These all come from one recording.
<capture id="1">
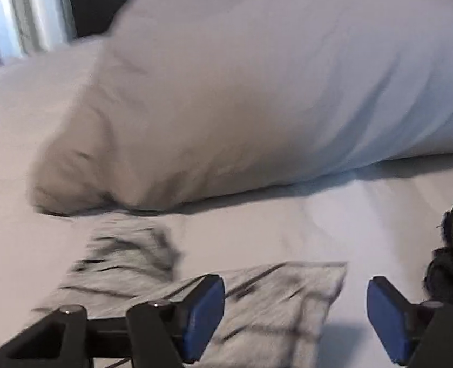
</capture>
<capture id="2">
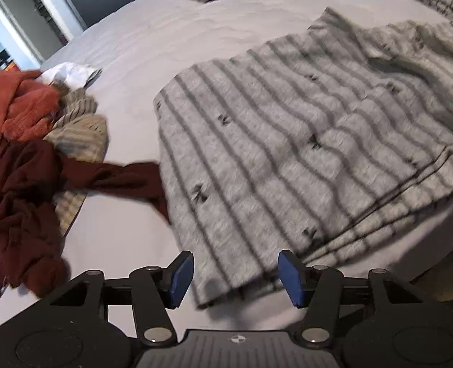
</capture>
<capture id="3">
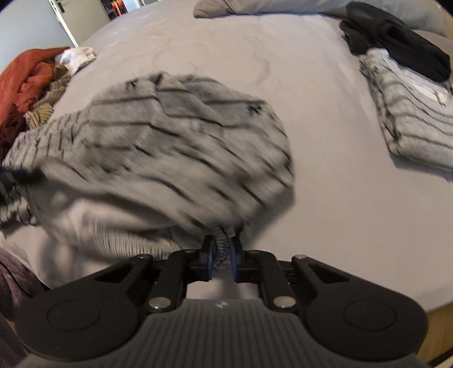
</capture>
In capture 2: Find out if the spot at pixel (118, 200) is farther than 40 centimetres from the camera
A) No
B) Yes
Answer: A)
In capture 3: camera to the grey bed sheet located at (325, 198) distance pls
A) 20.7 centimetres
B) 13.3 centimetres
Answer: A)
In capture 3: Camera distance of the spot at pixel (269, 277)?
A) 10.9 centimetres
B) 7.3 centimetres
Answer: B)
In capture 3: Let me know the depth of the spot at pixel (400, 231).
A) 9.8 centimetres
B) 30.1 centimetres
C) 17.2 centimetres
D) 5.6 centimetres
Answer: C)
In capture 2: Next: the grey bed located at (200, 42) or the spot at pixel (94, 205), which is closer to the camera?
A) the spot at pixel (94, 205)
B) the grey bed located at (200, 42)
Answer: A)
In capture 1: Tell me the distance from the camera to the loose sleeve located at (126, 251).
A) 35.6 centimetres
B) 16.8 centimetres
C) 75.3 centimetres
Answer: A)
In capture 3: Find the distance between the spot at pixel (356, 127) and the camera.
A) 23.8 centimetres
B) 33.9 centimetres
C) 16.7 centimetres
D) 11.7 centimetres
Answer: A)
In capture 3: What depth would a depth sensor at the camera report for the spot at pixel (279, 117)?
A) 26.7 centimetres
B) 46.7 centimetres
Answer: A)
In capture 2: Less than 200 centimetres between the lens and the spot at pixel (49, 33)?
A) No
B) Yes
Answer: A)
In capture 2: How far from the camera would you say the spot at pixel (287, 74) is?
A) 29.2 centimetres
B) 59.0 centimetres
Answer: A)
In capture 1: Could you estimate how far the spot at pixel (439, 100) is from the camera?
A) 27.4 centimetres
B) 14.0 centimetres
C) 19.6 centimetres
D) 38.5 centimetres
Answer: D)
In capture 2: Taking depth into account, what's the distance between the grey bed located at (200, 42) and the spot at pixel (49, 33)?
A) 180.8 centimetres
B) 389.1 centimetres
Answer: B)
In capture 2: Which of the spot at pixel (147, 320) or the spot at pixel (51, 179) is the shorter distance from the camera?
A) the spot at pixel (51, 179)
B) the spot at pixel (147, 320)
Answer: B)
